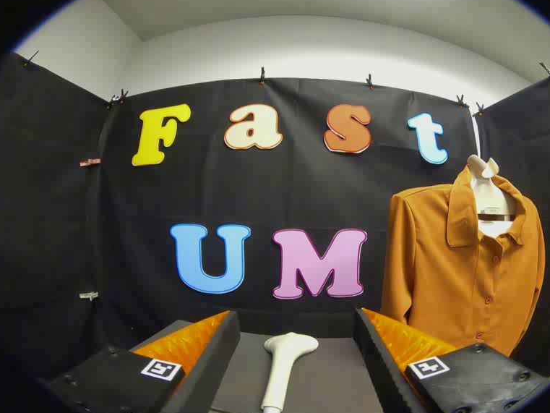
The estimated depth of point (163,289) from the camera is 90.2 cm.
The white garment steamer seen at (282,363) sits 36.7 cm from the camera.
The distance from the camera to the hanging shirt seen at (452,268) is 33.5 cm.
The vector from the grey table seen at (329,384) to the hanging shirt seen at (452,268) has a length of 34.8 cm.
